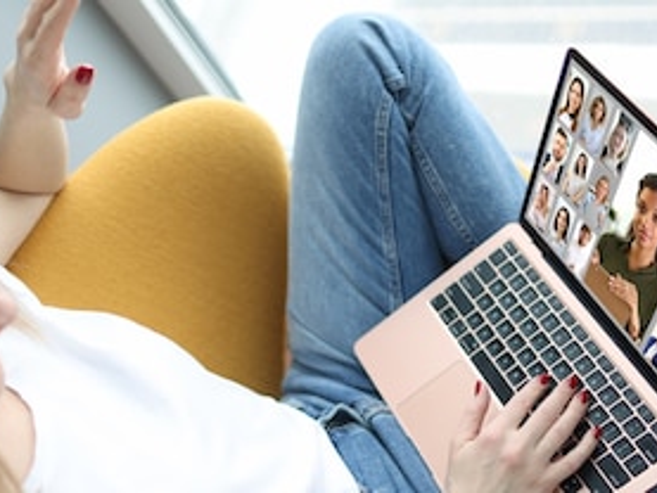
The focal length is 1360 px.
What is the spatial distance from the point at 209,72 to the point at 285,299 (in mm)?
589

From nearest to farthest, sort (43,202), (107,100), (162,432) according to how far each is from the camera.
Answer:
1. (162,432)
2. (43,202)
3. (107,100)

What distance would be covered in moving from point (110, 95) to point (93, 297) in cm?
54

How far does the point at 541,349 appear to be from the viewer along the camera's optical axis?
105 cm

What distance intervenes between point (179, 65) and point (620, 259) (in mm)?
850

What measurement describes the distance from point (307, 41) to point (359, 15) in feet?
1.98

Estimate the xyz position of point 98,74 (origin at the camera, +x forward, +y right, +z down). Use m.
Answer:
(1.62, -0.28, -0.21)

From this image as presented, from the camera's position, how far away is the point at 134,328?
1.06 meters

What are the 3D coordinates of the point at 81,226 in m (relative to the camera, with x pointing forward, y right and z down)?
(1.18, -0.21, -0.02)

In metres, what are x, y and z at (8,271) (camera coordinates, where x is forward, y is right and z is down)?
(1.11, -0.26, 0.02)

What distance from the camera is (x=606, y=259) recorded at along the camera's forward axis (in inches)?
39.7

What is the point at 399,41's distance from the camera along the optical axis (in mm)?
1141

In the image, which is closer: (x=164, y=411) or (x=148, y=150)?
(x=164, y=411)

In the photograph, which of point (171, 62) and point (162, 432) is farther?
point (171, 62)

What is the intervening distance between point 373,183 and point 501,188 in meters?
0.11

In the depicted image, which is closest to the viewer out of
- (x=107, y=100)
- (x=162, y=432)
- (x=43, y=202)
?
(x=162, y=432)

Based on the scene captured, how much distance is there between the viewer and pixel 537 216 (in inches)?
43.4

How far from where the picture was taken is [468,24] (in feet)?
5.41

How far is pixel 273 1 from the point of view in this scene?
1.74m

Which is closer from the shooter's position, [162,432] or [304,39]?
[162,432]

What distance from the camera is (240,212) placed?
3.96 feet

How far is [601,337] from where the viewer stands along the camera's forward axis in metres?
1.02

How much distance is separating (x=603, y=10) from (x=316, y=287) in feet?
1.95
